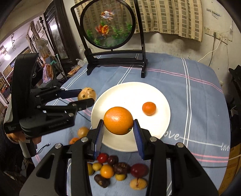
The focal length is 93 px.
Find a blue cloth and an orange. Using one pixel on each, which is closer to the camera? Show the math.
Blue cloth: pixel (195, 90), depth: about 28.2 cm
Orange: pixel (118, 120), depth: about 10.6 cm
Depths: 10.6 < 28.2
Answer: orange
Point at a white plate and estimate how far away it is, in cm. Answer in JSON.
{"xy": [159, 96], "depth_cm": 29.5}
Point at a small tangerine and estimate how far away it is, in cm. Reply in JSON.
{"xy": [149, 108], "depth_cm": 26.4}
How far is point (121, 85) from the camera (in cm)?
36.6
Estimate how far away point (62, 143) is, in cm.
27.6
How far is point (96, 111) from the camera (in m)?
0.32
